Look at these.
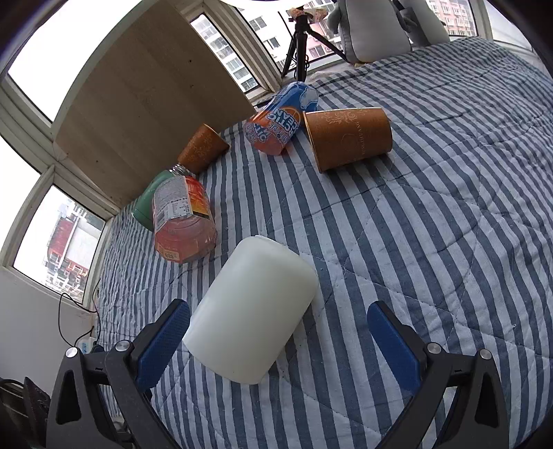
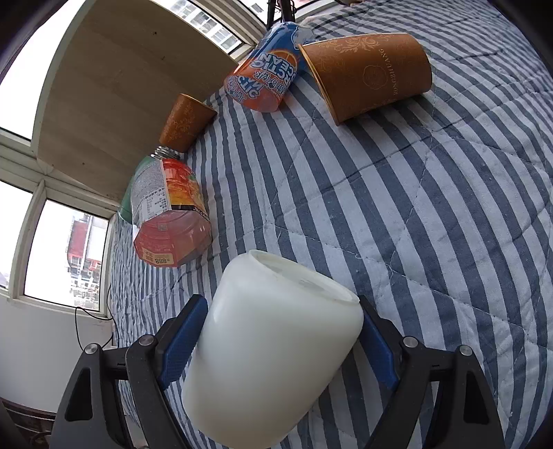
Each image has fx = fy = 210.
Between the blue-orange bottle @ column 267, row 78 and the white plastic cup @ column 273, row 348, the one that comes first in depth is the white plastic cup.
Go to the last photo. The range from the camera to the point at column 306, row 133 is 17 cm.
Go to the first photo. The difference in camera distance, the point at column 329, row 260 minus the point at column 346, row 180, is -3 cm.
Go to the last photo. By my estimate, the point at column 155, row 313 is 26 cm from the camera.
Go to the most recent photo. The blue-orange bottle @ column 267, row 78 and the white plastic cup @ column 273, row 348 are 22 cm apart.
